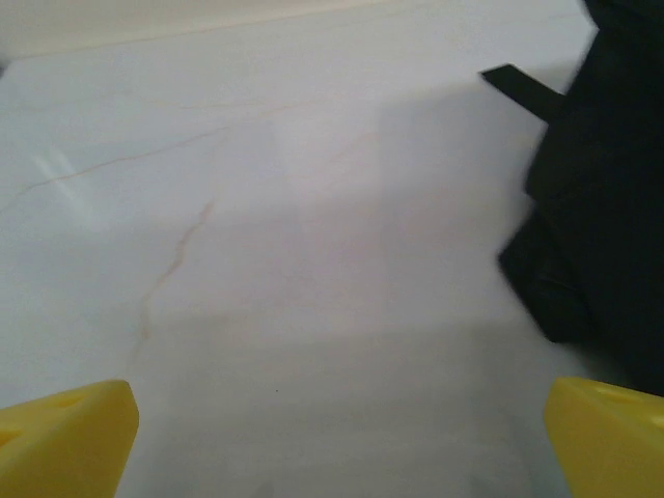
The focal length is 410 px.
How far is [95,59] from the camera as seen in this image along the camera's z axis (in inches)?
14.00

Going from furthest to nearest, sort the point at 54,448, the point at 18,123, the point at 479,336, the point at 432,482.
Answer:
the point at 18,123 → the point at 479,336 → the point at 432,482 → the point at 54,448

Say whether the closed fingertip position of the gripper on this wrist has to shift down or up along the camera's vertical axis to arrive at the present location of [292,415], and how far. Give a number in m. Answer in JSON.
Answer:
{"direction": "down", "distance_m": 0.027}

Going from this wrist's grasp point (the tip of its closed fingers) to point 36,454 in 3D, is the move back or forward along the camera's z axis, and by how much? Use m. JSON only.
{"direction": "back", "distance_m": 0.027}

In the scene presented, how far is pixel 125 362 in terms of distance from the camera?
168 millimetres

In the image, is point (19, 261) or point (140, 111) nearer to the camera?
point (19, 261)

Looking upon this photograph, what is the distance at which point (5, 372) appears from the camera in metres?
0.172

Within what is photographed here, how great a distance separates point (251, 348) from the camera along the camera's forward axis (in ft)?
0.546

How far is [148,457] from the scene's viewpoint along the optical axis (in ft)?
0.473

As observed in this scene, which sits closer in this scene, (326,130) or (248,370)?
(248,370)

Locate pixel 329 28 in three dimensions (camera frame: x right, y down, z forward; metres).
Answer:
(-0.003, -0.184, 0.342)

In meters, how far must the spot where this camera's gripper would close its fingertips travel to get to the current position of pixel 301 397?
0.063

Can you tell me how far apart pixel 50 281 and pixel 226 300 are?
0.095 metres

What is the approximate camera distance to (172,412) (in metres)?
0.153

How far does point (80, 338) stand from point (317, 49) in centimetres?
26.3

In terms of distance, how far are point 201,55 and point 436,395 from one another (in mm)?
321

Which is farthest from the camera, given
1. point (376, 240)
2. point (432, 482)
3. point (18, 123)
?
point (18, 123)

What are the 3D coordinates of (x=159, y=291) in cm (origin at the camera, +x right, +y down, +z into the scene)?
(-8.1, 2.1, 18.9)

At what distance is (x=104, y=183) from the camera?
9.63 inches

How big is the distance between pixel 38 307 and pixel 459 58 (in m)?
0.298

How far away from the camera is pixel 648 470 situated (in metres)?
0.065

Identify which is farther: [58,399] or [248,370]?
[248,370]

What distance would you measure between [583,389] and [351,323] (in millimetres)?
97

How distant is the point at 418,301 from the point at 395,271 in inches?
0.70

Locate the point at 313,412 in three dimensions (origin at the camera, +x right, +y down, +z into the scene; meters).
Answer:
(-0.007, 0.060, 0.148)

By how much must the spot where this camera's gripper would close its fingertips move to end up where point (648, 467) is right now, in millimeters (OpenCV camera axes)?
(49, 1, -29)

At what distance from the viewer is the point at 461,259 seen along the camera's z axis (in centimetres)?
18.2
